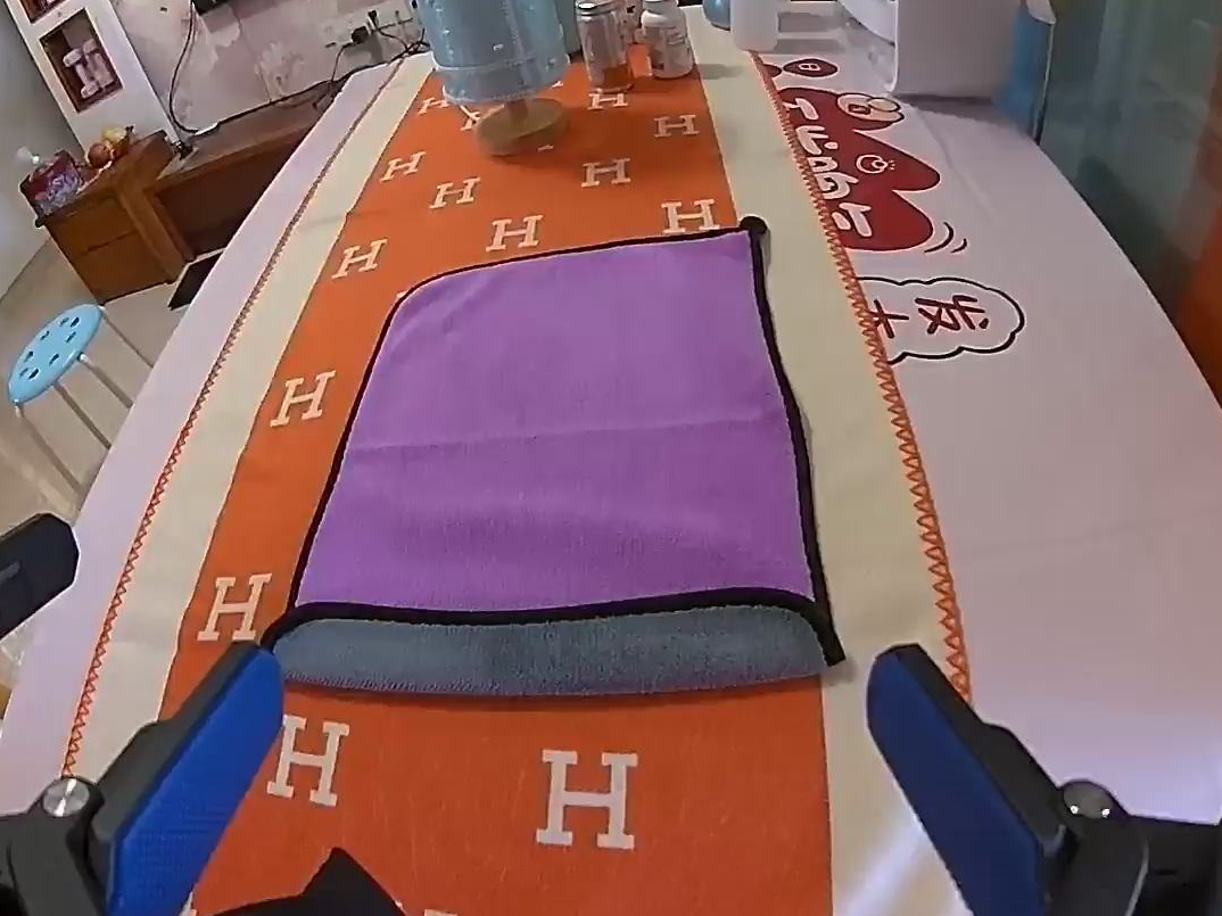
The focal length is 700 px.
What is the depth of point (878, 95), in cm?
63.9
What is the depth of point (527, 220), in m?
0.583
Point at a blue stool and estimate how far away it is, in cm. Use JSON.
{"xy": [57, 347], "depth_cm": 127.4}
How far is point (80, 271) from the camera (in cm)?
222.8
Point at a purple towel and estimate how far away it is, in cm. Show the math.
Pixel: (569, 496)
Edges: (315, 524), (802, 442)
Apparent size = sqrt((802 - 315)^2 + (524 - 442)^2) = 494 px
Actual size ≈ 29.6 cm
Depth = focal length * actual size / apparent size = 700 * 29.6 / 494 = 41.9 cm
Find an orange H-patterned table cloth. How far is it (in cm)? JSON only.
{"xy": [708, 876], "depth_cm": 25.2}
